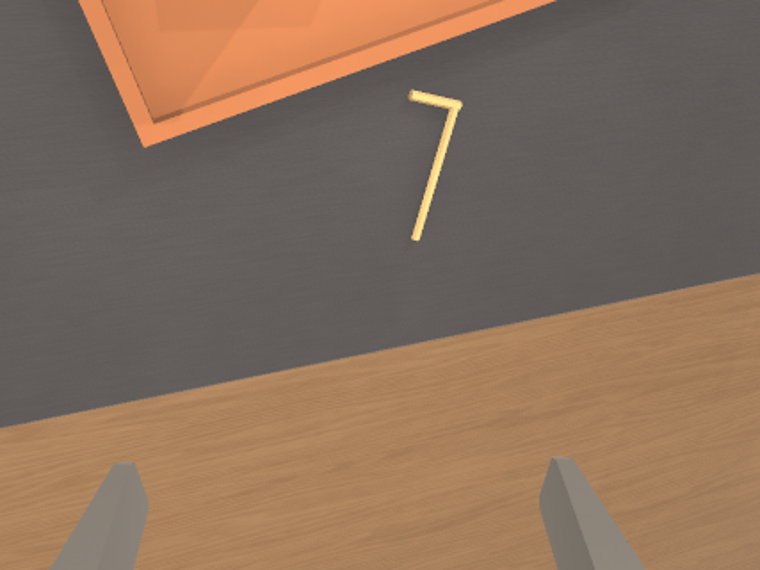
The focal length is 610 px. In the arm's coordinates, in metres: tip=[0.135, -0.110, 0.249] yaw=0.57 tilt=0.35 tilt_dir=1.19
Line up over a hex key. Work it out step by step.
Hex key: at (440, 154)
Going straight down, the gripper lands at: (227, 209)
Offset right in the picture ~ 0.102 m
Offset up in the picture ~ 0.017 m
Picture right, in the arm's axes = (cos(yaw), sin(yaw)) = (cos(0.57), sin(0.57)) = (0.842, 0.540)
Picture up, in the arm's axes = (-sin(yaw), cos(yaw)) = (-0.540, 0.842)
Move = offset right * picture right + offset up * picture up = 0.102 * (0.842, 0.540) + 0.017 * (-0.540, 0.842) = (0.077, 0.069) m
Goal = tip + move = (0.135, -0.110) + (0.077, 0.069) = (0.212, -0.041) m
Distance to move = sqrt(0.077**2 + 0.069**2) = 0.103 m
Already lined up (within 0.02 m)? 0.103 >= 0.02, so no
